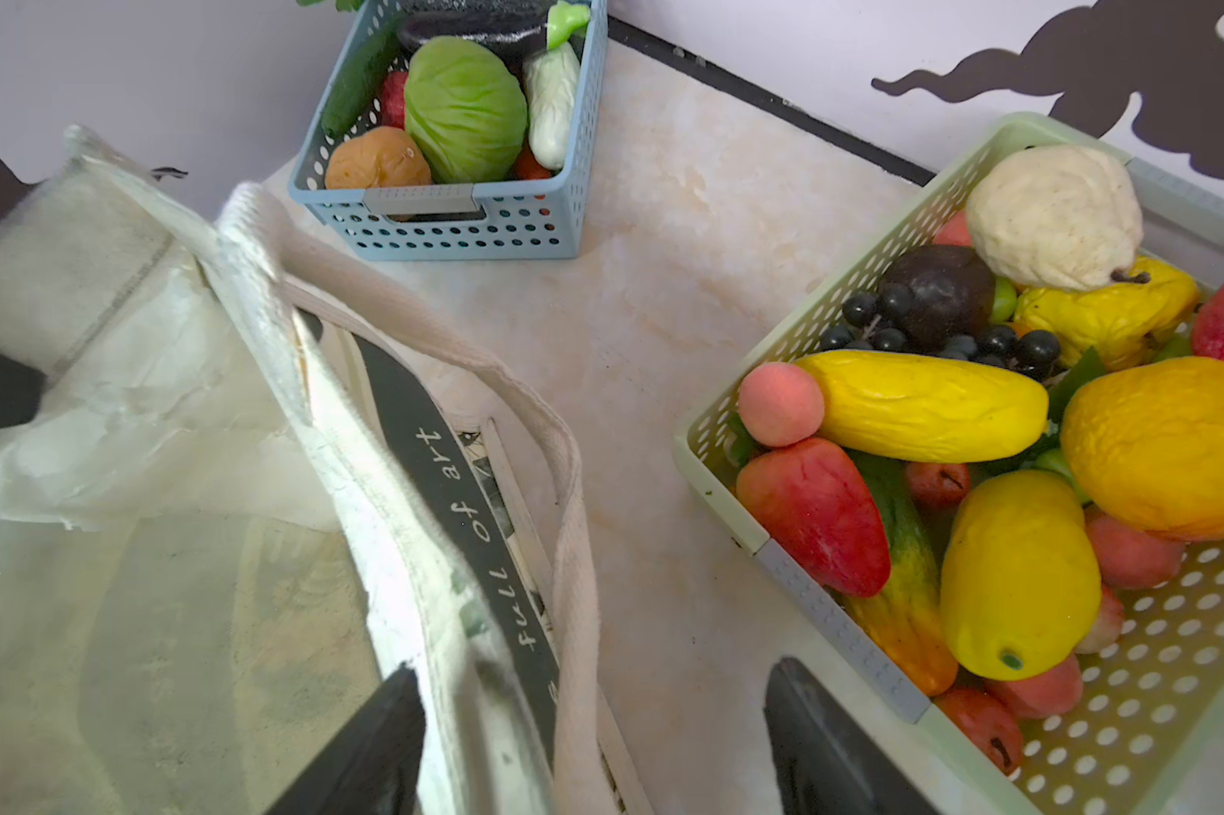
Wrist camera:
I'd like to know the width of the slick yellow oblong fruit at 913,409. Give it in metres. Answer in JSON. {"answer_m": 0.047}
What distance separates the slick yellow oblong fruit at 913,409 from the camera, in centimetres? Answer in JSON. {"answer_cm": 24.1}
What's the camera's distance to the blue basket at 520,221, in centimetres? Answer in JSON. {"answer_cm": 37.4}
